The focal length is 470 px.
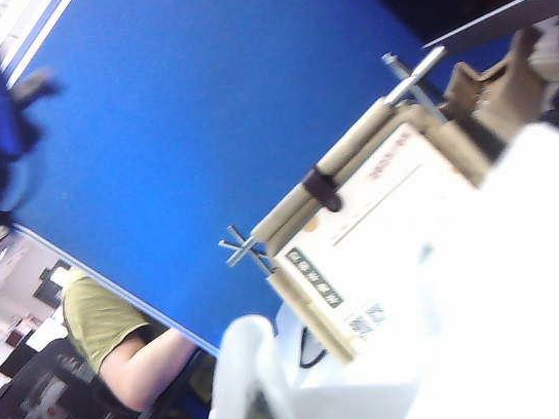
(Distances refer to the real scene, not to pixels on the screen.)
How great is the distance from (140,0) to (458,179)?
1.317ft

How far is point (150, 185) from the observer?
1.875ft

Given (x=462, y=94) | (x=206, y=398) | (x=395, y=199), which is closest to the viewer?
(x=395, y=199)

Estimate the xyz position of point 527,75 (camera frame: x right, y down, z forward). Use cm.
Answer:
(22.8, -12.3, 42.7)

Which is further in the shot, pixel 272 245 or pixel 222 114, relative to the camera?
pixel 222 114

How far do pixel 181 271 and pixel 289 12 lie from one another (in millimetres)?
337

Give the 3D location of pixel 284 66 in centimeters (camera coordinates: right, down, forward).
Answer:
(0.5, -16.4, 53.9)

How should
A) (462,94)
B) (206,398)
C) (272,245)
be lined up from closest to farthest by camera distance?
(272,245)
(462,94)
(206,398)

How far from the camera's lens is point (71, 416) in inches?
40.45

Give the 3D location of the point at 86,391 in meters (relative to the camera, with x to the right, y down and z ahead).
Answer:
(-0.436, 0.413, 1.069)

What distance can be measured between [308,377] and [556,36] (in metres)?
0.401

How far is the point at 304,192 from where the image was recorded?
0.363m

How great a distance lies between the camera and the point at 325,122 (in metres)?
0.556

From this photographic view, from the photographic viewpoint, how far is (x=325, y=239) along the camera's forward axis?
365 millimetres

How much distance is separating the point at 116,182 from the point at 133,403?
53.8 centimetres

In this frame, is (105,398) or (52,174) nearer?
(52,174)

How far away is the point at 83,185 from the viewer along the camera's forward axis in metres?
0.570

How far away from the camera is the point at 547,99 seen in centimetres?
41.8

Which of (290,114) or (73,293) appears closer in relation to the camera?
(290,114)

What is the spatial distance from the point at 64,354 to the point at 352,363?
36.64 inches

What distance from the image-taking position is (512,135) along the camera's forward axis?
42.6 centimetres

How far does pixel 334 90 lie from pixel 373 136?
0.775 ft

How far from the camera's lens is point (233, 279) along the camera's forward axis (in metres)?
0.606
